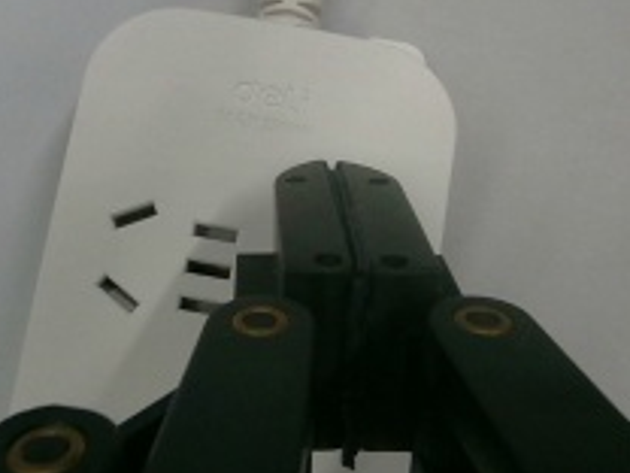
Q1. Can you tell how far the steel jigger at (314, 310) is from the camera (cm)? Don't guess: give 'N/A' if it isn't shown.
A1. N/A

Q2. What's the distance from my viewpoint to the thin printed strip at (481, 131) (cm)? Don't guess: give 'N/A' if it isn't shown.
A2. N/A

